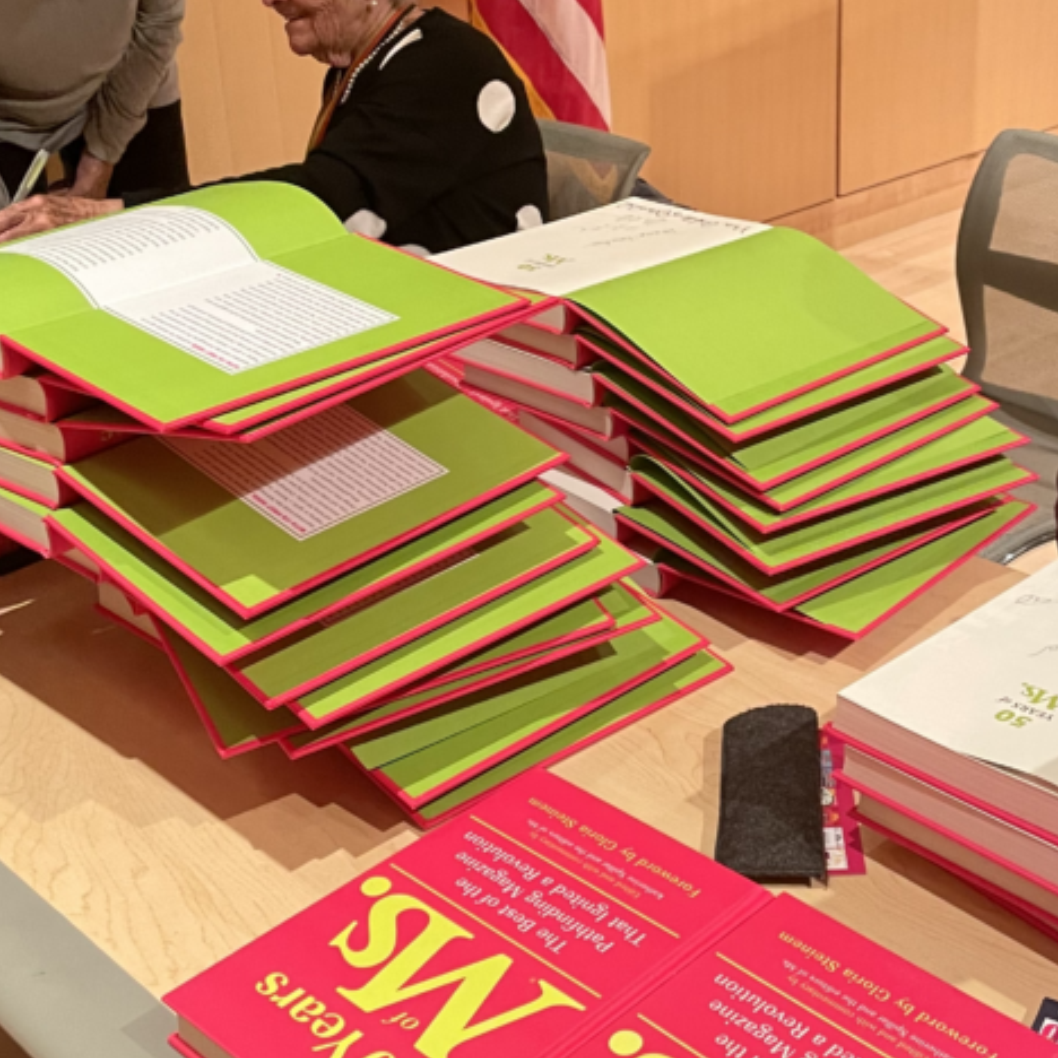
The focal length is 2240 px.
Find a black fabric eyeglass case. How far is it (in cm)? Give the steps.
Pixel: (772, 796)
Endpoints: (769, 706), (774, 882)
Apparent size = sqrt((774 - 769)^2 + (882 - 706)^2) = 176 px
Real size ≈ 9.9 cm
Distance from the camera = focal length * real size / apparent size = 2240 * 9.9 / 176 = 126.0 cm
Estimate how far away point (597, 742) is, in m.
1.337
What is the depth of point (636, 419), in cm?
150.2
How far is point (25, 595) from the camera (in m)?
1.511
